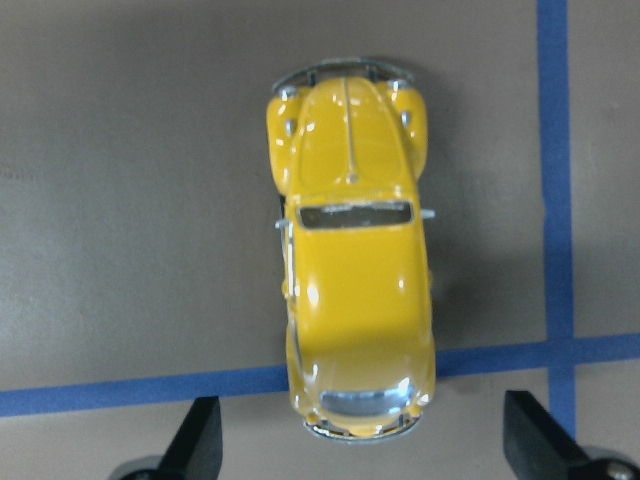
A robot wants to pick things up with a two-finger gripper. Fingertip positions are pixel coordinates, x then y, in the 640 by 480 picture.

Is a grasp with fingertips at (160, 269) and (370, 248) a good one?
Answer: No

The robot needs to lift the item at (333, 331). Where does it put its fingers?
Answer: [[252, 261], [446, 258]]

